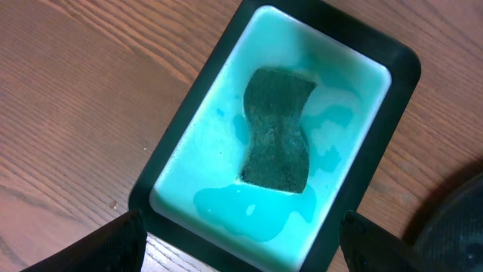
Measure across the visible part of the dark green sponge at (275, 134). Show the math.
Actual span ≈ 11.4 cm
Edge pixels: (271, 188), (281, 69)
Span in the image = √((281 − 271)² + (188 − 69)²) = 119 px
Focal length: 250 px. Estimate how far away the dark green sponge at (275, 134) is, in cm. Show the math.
Depth = focal length × actual span ÷ span in the image = 250 × 11.4 ÷ 119 = 23.9 cm
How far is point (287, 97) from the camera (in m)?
0.233
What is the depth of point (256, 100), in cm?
23.7
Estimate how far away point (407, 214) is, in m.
0.264
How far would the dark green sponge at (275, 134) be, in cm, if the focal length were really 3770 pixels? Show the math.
Depth = focal length × actual span ÷ span in the image = 3770 × 11.4 ÷ 119 = 361.2 cm
